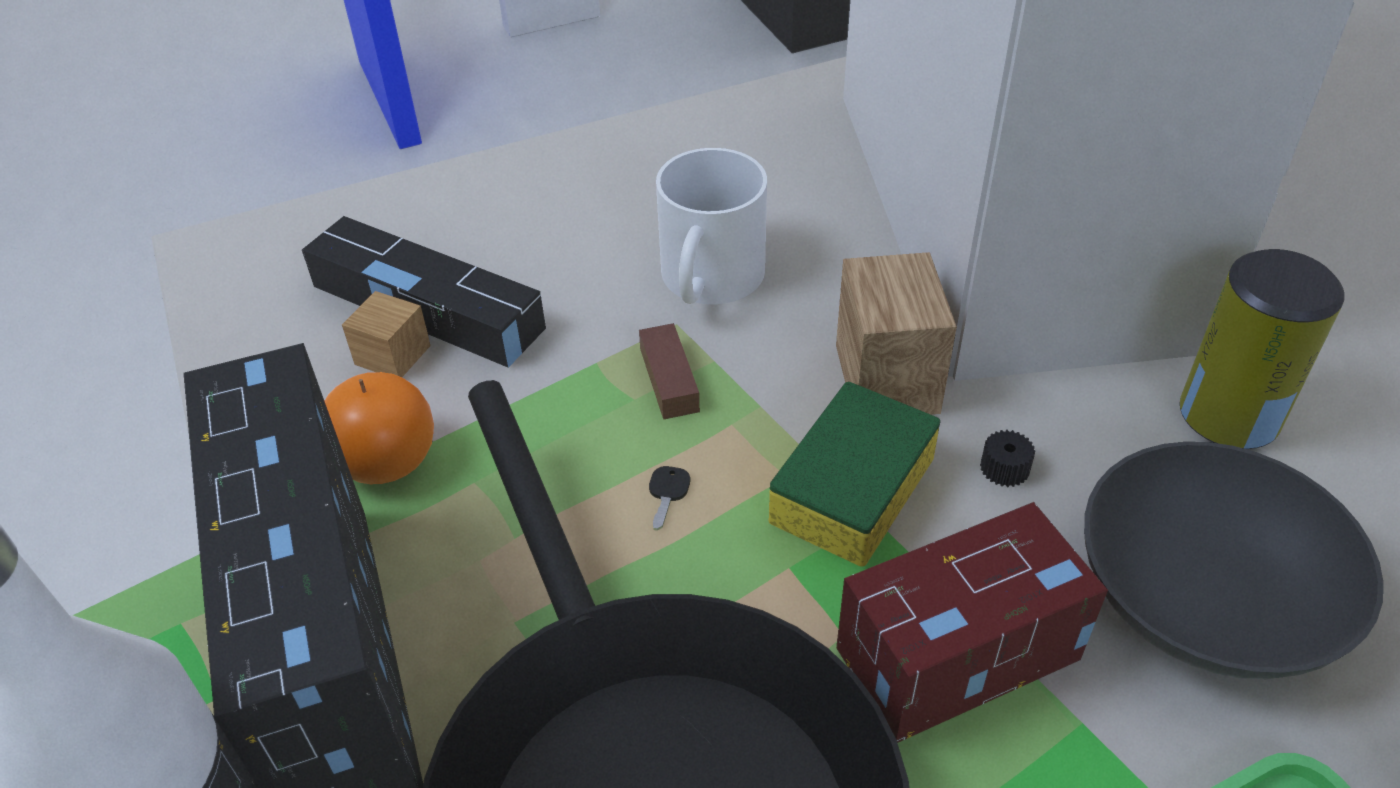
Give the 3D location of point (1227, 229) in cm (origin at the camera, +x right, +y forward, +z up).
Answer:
(33.9, 76.7, 10.6)

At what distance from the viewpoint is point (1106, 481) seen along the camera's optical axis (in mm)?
715

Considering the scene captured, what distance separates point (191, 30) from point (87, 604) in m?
1.701

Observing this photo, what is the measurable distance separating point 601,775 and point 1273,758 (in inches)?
13.87

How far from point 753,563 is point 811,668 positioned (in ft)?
0.339

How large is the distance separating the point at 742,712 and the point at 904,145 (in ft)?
1.482

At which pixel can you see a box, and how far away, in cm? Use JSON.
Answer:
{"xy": [291, 584], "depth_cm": 54.3}

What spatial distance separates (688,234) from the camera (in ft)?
2.757

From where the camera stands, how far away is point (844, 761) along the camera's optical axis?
0.625 metres

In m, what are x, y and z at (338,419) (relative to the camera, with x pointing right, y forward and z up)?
(-0.224, 0.739, -0.016)

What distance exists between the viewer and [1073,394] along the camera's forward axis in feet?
2.713

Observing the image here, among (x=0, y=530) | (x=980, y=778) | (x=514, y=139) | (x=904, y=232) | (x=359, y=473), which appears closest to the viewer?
(x=0, y=530)

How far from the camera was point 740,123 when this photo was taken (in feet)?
3.503

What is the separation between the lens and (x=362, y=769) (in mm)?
564

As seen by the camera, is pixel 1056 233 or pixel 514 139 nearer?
pixel 1056 233

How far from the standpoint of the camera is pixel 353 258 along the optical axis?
2.909 feet

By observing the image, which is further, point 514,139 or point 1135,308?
point 514,139

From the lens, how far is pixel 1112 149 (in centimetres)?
71.0
